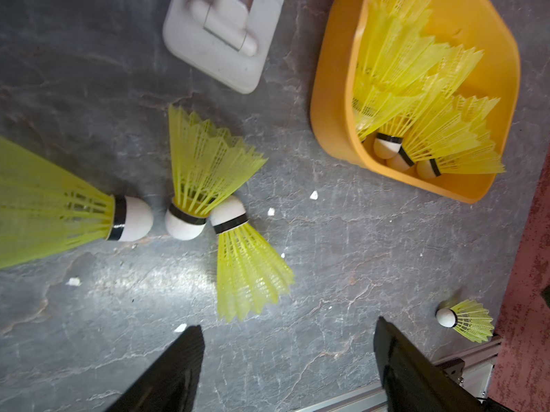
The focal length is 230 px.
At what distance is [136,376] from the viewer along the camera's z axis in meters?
0.19

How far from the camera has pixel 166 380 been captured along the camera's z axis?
70 millimetres

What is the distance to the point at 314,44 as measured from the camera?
201 mm

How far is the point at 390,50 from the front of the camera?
14.0 centimetres

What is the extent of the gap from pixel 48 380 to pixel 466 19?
17.08 inches

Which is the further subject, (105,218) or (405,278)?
(405,278)

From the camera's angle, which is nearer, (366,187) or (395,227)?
(366,187)

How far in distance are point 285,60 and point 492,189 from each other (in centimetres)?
44.7

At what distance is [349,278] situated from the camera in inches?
10.76

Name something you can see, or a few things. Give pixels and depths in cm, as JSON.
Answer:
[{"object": "grey tabletop", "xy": [355, 250], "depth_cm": 26.9}]

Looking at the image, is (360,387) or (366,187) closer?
(366,187)

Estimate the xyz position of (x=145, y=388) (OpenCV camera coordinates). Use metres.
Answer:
(-0.035, 0.047, 0.066)

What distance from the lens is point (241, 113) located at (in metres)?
0.18

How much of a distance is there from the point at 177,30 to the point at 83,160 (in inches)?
3.74

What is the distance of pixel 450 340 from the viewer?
1.396ft

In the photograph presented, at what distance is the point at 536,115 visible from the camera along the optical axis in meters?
0.42

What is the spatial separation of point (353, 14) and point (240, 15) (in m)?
0.07

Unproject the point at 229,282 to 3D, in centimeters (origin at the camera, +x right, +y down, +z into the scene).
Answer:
(-3.2, 5.0, 16.5)
